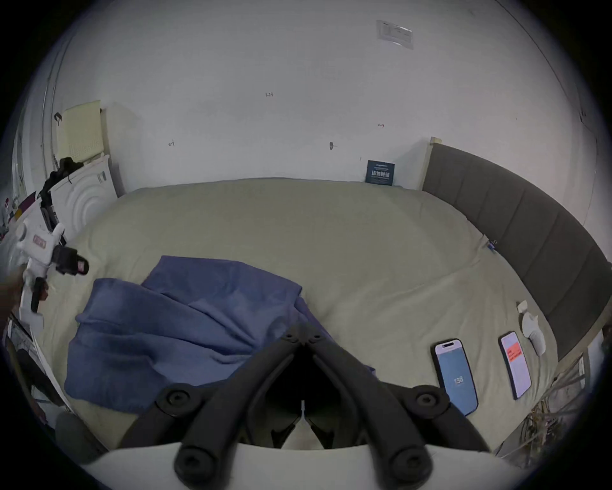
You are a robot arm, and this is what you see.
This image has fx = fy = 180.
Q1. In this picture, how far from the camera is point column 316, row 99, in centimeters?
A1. That's 74.3 cm.

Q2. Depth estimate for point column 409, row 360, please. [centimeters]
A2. Roughly 21.7 cm.

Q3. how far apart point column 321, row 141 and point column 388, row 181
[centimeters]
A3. Somewhere around 47.5 cm.

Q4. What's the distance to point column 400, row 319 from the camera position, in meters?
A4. 0.280 m, roughly.

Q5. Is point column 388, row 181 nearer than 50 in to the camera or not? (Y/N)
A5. Y

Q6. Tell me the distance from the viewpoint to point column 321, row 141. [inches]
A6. That's 34.6 in.

